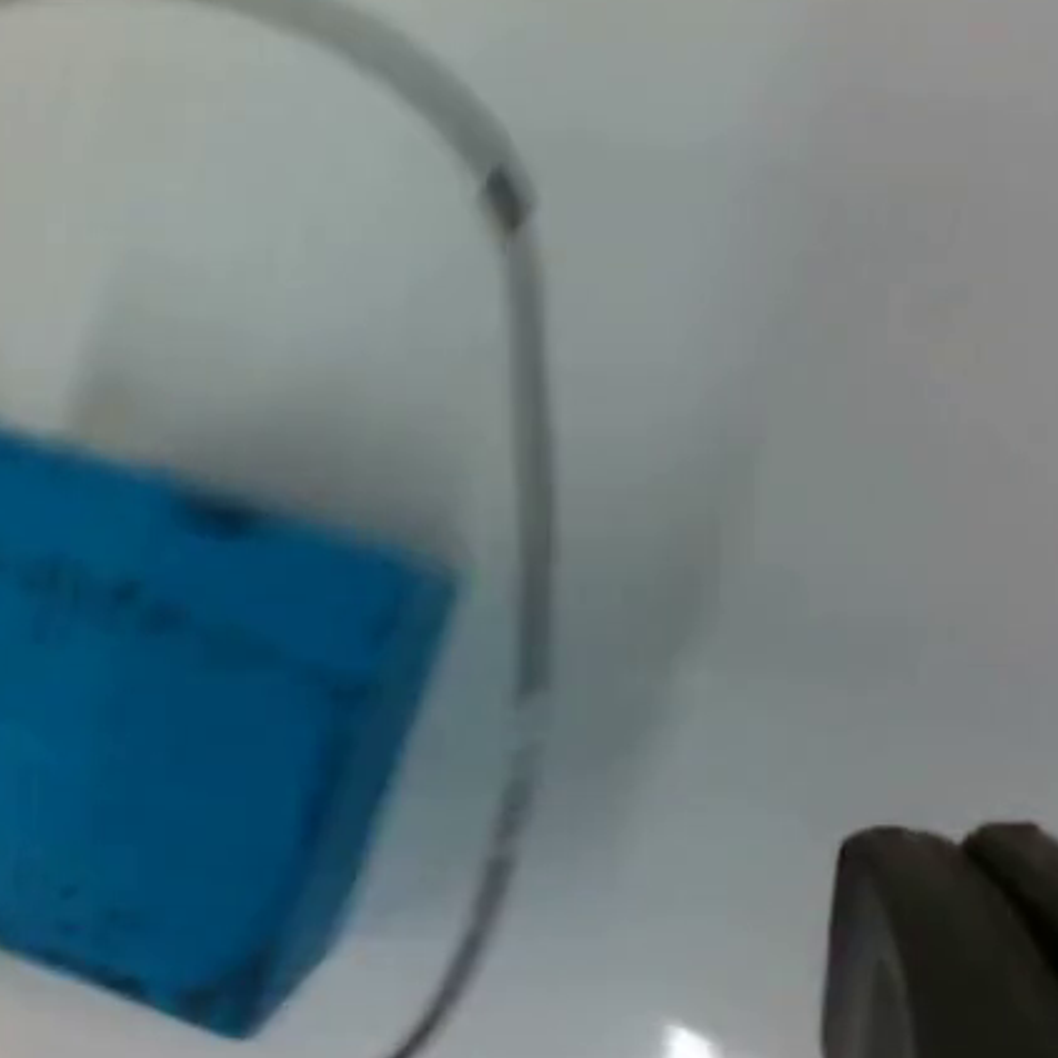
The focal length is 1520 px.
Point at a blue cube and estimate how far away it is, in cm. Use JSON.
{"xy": [151, 690], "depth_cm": 17.0}
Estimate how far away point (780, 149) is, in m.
0.214
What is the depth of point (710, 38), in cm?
21.7
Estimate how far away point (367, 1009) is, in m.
0.213
